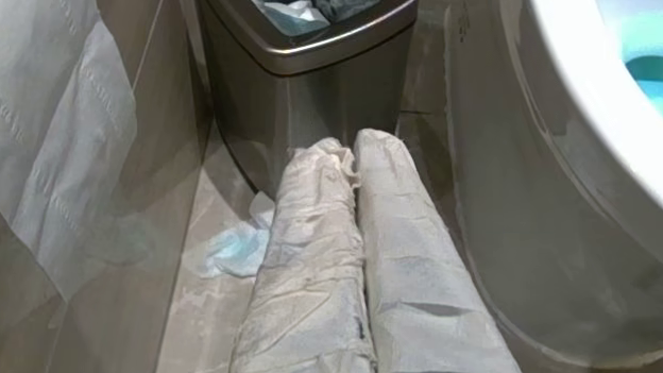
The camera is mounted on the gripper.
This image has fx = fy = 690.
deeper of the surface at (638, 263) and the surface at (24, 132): The surface at (638, 263).
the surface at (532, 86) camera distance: 48.8 centimetres.
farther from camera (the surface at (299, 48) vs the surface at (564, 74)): The surface at (299, 48).
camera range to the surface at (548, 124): 47.5 centimetres.
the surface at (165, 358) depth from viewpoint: 76.7 centimetres.
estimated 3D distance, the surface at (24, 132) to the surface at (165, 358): 58.2 centimetres.
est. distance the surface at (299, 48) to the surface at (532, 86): 21.7 centimetres.
